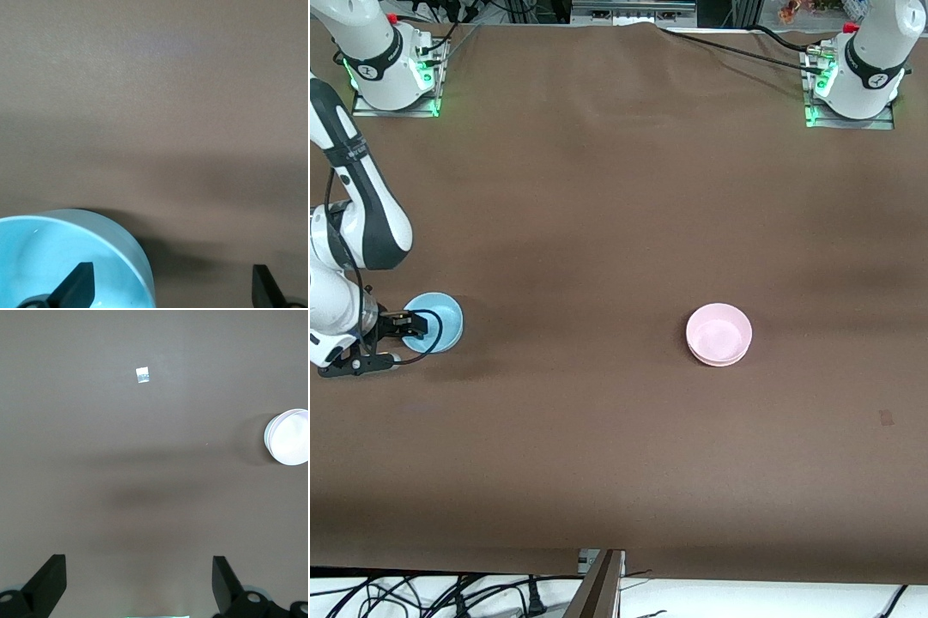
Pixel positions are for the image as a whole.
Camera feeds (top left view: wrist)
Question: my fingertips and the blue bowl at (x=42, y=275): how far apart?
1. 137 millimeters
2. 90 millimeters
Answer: 2. 90 millimeters

